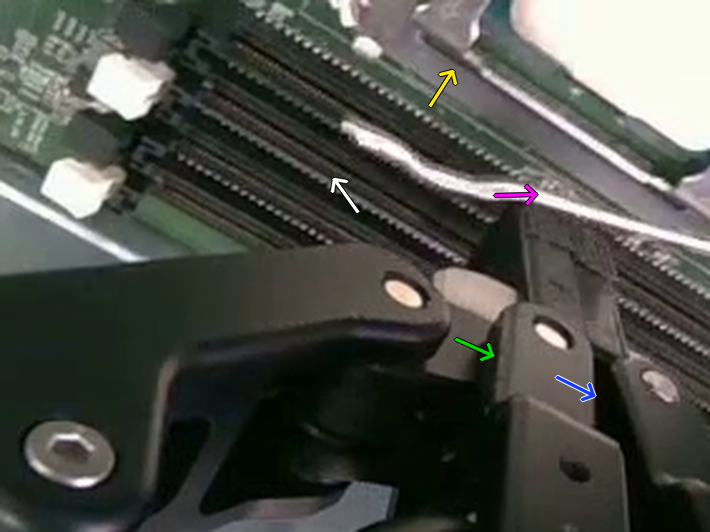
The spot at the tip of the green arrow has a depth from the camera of 11.4 cm.
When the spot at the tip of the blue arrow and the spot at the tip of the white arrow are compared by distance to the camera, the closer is the spot at the tip of the blue arrow.
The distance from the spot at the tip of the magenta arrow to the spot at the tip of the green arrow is 5.7 cm.
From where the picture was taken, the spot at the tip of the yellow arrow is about 15.4 cm away.
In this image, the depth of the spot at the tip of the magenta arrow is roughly 16.5 cm.
